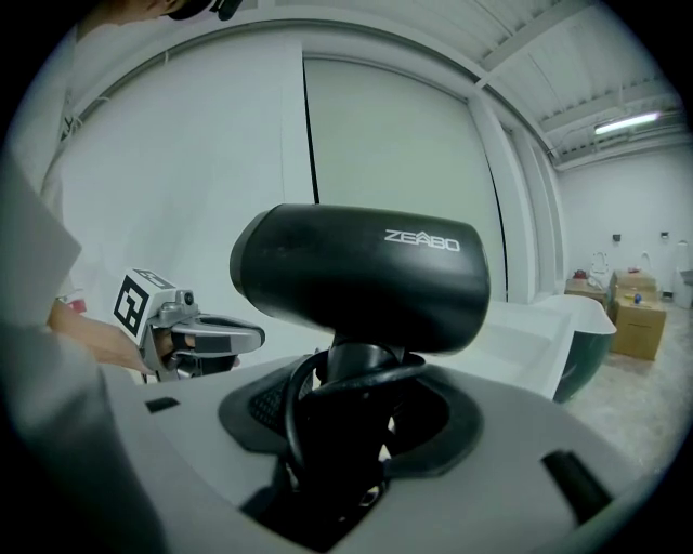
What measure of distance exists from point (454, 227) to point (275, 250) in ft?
0.339

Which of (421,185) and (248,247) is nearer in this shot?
(248,247)

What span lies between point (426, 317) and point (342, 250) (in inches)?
2.07

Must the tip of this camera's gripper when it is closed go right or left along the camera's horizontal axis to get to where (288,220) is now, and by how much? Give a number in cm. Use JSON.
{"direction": "left", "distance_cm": 3.1}

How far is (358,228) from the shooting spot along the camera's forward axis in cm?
8.5

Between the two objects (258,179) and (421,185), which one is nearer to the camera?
(258,179)

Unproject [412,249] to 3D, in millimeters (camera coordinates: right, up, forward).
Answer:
(31, 13, 76)

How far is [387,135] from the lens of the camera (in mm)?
729

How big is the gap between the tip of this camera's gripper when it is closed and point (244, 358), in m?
0.547

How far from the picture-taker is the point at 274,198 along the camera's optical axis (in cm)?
47.3

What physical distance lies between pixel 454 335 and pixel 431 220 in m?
0.066

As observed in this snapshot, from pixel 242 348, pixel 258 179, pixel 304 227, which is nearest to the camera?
pixel 304 227

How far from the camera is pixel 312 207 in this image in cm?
10.1

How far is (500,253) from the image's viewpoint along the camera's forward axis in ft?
3.408

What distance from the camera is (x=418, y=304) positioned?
7.2 centimetres

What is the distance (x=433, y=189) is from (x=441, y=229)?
976 millimetres

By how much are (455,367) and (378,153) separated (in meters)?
1.020

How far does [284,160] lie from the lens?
470 mm

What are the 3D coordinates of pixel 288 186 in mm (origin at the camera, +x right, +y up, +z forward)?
(-198, 296, 481)

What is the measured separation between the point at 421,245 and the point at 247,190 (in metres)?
0.586

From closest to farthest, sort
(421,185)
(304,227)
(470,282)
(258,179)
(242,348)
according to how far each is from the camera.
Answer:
1. (470,282)
2. (304,227)
3. (242,348)
4. (258,179)
5. (421,185)

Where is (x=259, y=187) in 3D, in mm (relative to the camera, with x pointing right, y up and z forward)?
(-292, 291, 458)

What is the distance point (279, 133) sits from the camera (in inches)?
18.02

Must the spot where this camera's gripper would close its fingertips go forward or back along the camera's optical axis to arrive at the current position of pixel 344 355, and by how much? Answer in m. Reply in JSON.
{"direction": "back", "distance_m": 0.019}

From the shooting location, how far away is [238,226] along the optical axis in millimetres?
450

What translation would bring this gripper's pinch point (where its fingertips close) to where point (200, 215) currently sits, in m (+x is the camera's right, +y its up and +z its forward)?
(-0.480, 0.254, 0.306)

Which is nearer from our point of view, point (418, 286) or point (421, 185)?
point (418, 286)
